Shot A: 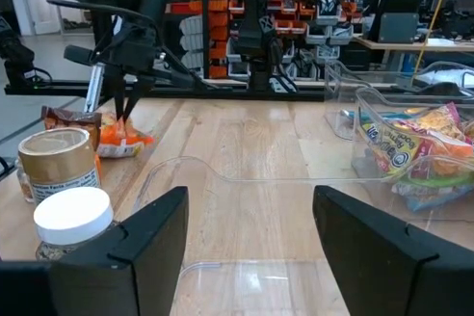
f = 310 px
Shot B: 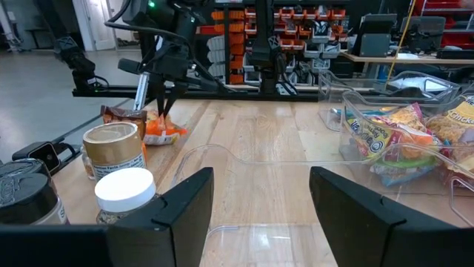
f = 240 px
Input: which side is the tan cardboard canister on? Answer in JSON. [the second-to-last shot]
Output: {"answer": "left"}
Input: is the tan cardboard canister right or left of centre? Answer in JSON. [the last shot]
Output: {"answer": "left"}
